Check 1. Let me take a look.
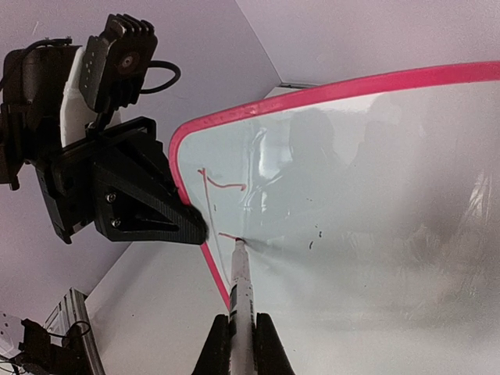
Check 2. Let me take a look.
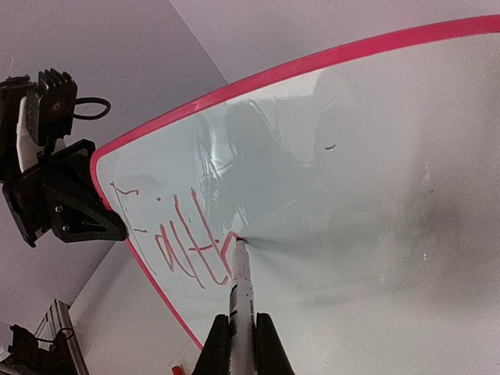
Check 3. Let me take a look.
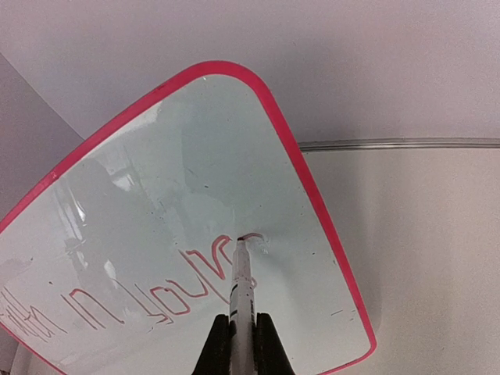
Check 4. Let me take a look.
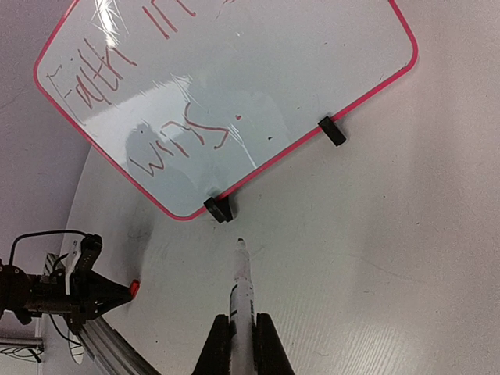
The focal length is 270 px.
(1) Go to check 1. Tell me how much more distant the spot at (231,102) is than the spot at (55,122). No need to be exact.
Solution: 17 inches.
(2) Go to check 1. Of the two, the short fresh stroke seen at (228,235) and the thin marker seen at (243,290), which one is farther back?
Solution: The short fresh stroke.
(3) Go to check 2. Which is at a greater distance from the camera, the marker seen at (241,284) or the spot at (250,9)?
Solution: The spot at (250,9).
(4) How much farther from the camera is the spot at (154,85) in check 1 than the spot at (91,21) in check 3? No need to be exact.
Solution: 6 inches.
